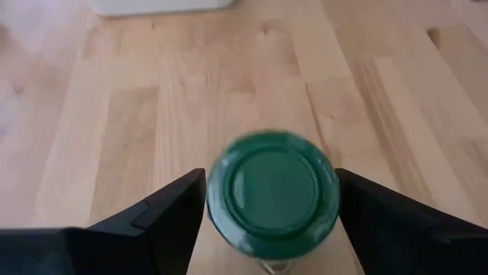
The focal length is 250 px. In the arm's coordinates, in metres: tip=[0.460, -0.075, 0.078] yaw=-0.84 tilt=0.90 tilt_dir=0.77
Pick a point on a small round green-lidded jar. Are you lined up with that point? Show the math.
Small round green-lidded jar: at (273, 198)
Where the gripper would land if it went straight down: (268, 183)
Gap right in the picture ≈ 0.000 m
Gap up in the picture ≈ -0.015 m
Picture right, in the arm's axes = (cos(yaw), sin(yaw)) = (cos(-0.84), sin(-0.84)) = (0.667, -0.745)
Picture up, in the arm's axes = (-sin(yaw), cos(yaw)) = (0.745, 0.667)
Move = gap right * picture right + gap up * picture up = 0.000 * (0.667, -0.745) + (-0.015) * (0.745, 0.667) = (-0.011, -0.010) m
Goal = tip + move = (0.460, -0.075) + (-0.011, -0.010) = (0.449, -0.085) m
Length of the move = sqrt((-0.011)^2 + (-0.010)^2) = 0.015 m
Lined up (within 0.02 m)? 0.015 < 0.02, so yes
